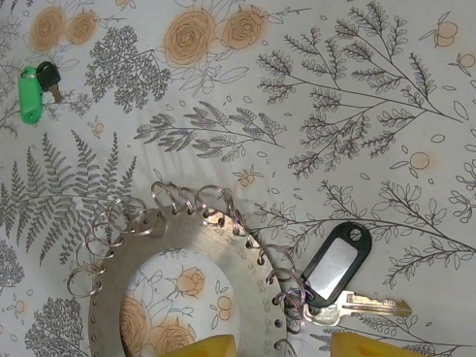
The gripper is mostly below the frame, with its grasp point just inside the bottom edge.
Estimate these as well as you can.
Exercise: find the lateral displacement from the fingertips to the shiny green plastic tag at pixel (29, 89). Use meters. The lateral shift required before the jaws line up with the shiny green plastic tag at pixel (29, 89) is 0.199 meters left.
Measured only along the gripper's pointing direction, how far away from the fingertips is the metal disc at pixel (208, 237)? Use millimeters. The approach-axis offset between the TCP and the metal disc at pixel (208, 237) is 128 millimeters.
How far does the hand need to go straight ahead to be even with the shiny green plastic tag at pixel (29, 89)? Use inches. In the gripper's forward direction, the gap from the tips to the shiny green plastic tag at pixel (29, 89) measures 9.6 inches.
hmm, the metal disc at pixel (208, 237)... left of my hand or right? Aligning the TCP with the metal disc at pixel (208, 237) requires a shift to the left.
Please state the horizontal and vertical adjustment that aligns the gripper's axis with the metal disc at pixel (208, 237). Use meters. The sideways and vertical offset from the gripper's axis to the metal disc at pixel (208, 237) is 0.042 meters left and 0.039 meters down.
